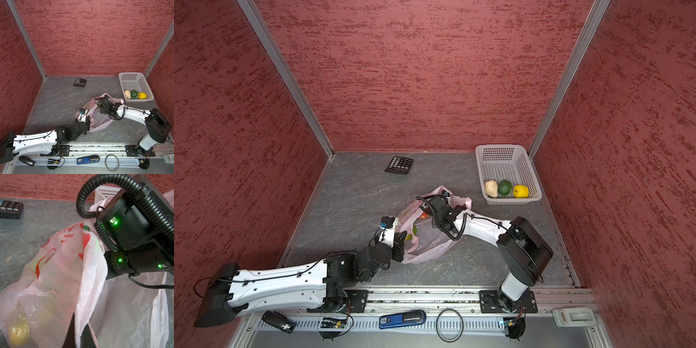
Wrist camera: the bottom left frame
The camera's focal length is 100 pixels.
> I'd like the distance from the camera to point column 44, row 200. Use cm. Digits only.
50
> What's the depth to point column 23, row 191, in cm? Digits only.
46
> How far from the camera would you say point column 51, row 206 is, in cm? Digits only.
49
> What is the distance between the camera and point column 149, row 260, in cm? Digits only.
14
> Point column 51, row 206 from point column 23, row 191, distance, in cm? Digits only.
15
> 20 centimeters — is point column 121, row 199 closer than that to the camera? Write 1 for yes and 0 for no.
1
